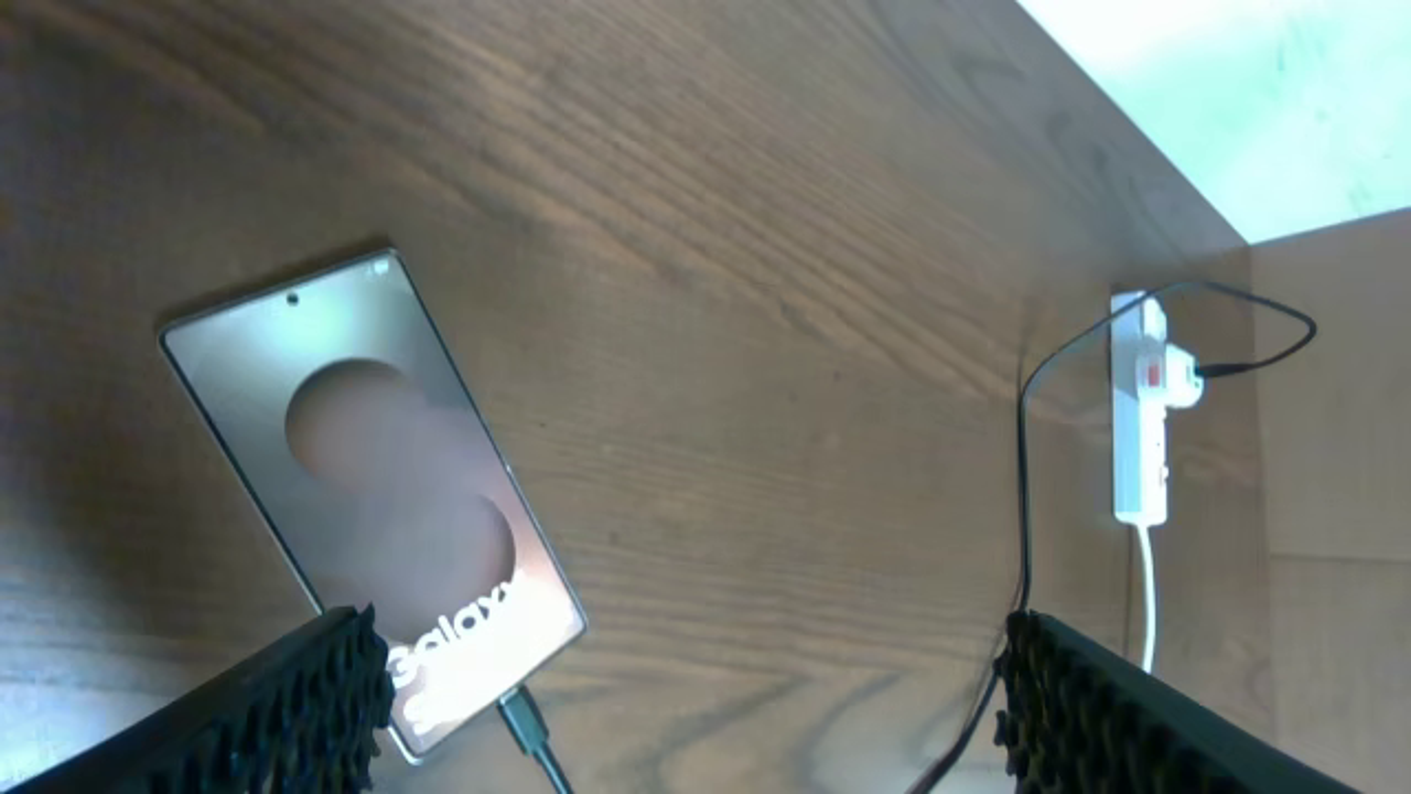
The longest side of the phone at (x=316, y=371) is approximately 15.9 cm.
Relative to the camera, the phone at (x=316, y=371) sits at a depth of 23.2 cm.
